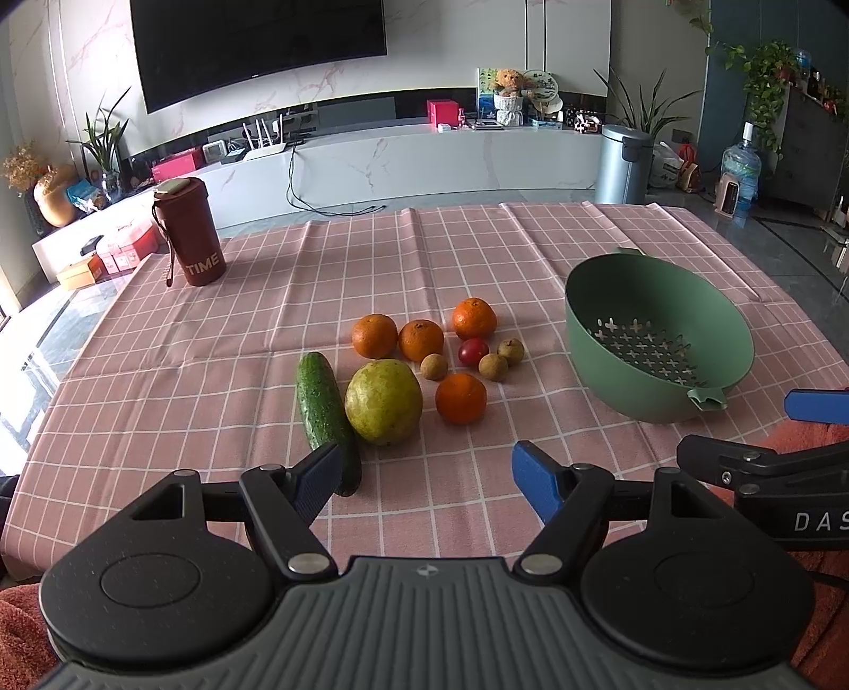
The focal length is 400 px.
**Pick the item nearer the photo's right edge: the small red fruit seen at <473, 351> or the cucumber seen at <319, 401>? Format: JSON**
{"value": "the small red fruit"}

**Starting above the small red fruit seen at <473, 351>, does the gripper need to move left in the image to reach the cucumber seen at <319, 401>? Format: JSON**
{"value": "yes"}

